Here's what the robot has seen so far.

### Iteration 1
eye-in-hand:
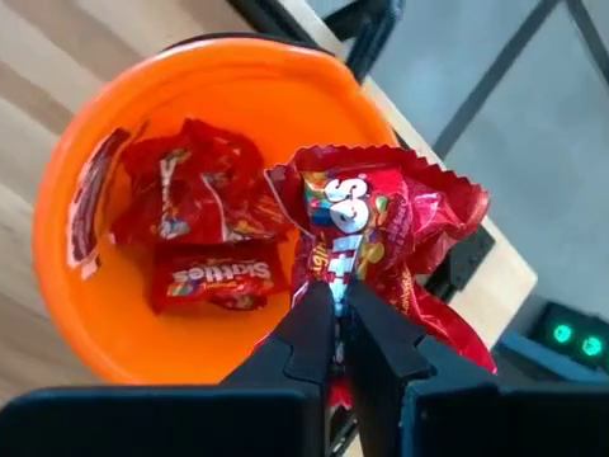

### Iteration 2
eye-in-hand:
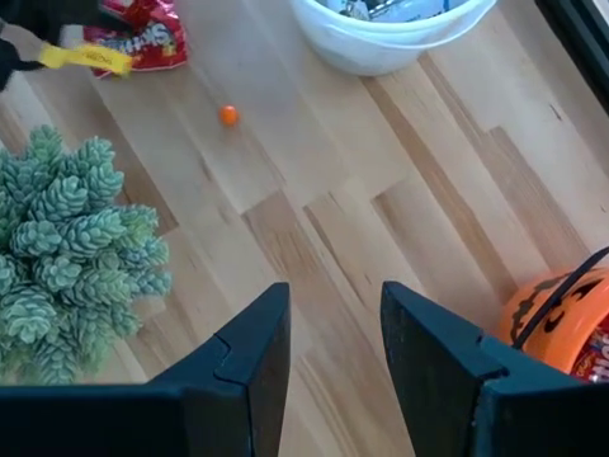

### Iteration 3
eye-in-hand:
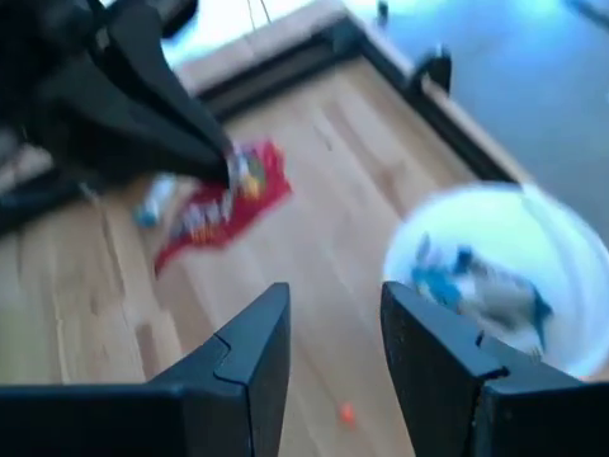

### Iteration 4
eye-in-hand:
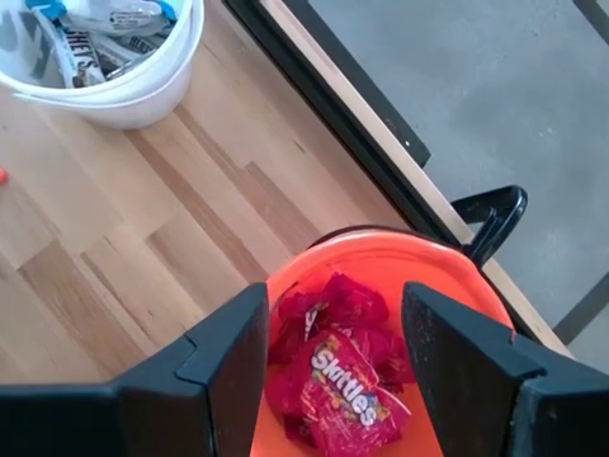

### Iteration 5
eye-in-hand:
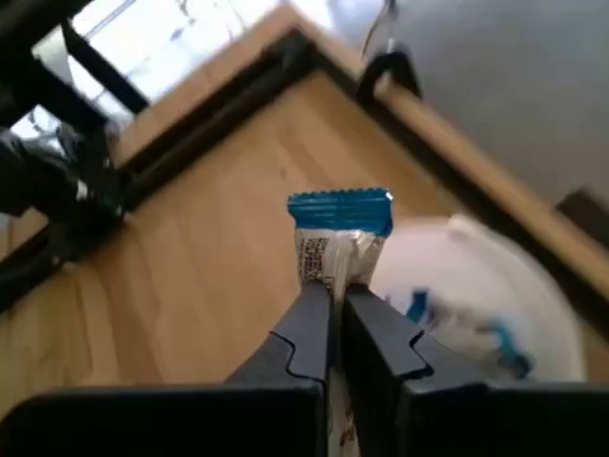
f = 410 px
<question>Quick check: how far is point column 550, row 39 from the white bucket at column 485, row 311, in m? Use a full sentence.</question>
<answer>The distance of point column 550, row 39 from the white bucket at column 485, row 311 is about 1.59m.</answer>
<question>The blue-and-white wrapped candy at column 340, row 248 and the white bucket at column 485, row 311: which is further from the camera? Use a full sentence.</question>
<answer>Between the blue-and-white wrapped candy at column 340, row 248 and the white bucket at column 485, row 311, the more distant from the lens is the white bucket.</answer>
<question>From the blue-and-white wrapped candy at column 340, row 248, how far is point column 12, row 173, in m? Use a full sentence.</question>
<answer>From the blue-and-white wrapped candy at column 340, row 248 to point column 12, row 173 it is 0.48m.</answer>
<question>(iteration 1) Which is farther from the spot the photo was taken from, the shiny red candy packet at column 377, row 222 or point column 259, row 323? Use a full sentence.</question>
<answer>Checking the shiny red candy packet at column 377, row 222 against point column 259, row 323, the farther from the camera turns out to be point column 259, row 323.</answer>
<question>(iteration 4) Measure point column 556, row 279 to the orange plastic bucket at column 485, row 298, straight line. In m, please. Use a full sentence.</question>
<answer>The direct distance between point column 556, row 279 and the orange plastic bucket at column 485, row 298 works out to 1.31m.</answer>
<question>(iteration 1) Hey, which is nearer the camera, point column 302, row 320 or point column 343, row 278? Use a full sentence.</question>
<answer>Measured from the camera, the closer of point column 302, row 320 and point column 343, row 278 is point column 302, row 320.</answer>
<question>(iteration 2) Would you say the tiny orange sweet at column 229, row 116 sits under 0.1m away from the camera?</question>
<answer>No</answer>
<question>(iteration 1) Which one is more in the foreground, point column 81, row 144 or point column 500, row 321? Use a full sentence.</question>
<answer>Weighing point column 81, row 144 against point column 500, row 321 for camera distance, the nearer is point column 81, row 144.</answer>
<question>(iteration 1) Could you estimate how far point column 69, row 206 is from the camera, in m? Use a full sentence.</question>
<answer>Point column 69, row 206 has a depth from the camera of 0.15m.</answer>
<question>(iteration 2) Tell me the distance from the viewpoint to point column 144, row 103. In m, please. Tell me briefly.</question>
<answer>Point column 144, row 103 is at a depth of 0.32m.</answer>
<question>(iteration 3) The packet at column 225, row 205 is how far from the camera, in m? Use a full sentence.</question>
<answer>Measured from the camera, the packet at column 225, row 205 is 0.17m away.</answer>
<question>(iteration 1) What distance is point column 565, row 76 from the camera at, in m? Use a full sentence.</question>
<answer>In camera coordinates, point column 565, row 76 has a depth of 1.65m.</answer>
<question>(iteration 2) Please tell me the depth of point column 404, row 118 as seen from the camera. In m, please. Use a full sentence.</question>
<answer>Looking through the camera, point column 404, row 118 is about 0.31m away.</answer>
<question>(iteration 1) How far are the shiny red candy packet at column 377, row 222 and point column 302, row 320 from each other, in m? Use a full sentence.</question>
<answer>The direct distance between the shiny red candy packet at column 377, row 222 and point column 302, row 320 works out to 0.04m.</answer>
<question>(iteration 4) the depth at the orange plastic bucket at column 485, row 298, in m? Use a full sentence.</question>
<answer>Along the camera's viewing axis, the orange plastic bucket at column 485, row 298 is 0.24m out.</answer>
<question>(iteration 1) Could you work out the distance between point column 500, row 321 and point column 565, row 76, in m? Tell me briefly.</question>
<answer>Straight-line distance, point column 500, row 321 to point column 565, row 76: 1.63m.</answer>
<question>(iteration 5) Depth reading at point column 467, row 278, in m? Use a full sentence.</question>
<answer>The camera sees point column 467, row 278 at a depth of 0.26m.</answer>
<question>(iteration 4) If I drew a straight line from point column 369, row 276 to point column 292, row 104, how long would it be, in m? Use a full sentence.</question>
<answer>Going straight from point column 369, row 276 to point column 292, row 104 covers 0.17m.</answer>
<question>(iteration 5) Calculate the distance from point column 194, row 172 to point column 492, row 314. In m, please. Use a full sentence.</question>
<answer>Measured point to point, point column 194, row 172 and point column 492, row 314 are 0.40m apart.</answer>
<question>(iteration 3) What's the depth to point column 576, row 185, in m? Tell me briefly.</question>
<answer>The depth of point column 576, row 185 is 1.34m.</answer>
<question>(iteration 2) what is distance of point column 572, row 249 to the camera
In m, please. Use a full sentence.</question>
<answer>The range from the camera to point column 572, row 249 is 0.31m.</answer>
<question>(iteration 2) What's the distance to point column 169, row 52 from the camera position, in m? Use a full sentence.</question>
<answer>Point column 169, row 52 has a depth from the camera of 0.31m.</answer>
